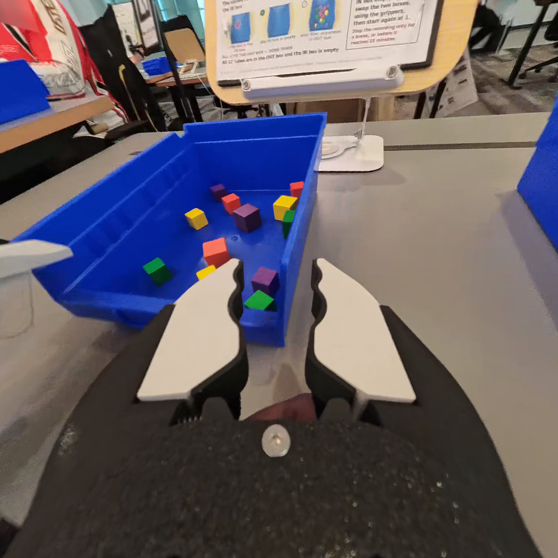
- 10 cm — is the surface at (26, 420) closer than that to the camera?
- No.
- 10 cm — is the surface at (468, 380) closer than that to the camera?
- No.
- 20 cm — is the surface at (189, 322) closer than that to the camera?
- Yes.
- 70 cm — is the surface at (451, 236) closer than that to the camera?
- Yes.
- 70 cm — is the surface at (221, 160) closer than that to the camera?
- Yes.
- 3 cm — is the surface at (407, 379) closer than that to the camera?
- No.
